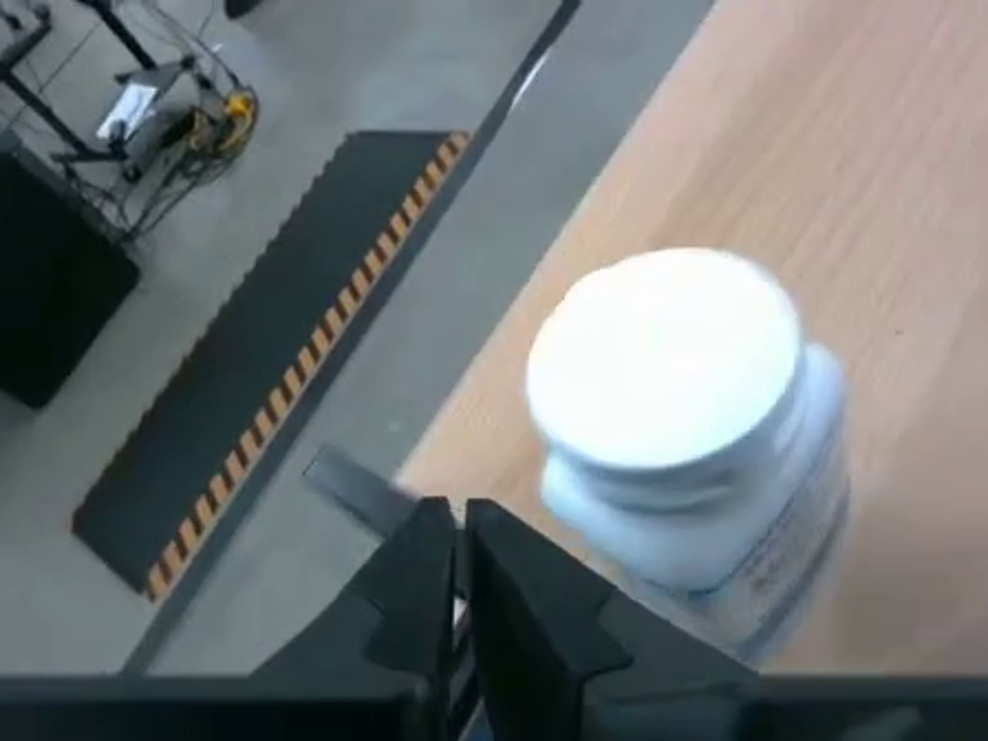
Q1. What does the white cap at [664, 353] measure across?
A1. 1.5 in.

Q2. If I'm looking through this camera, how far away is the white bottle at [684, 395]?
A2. 3.9 in.

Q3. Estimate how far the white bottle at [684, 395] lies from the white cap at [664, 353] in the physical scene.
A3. 0.3 in.

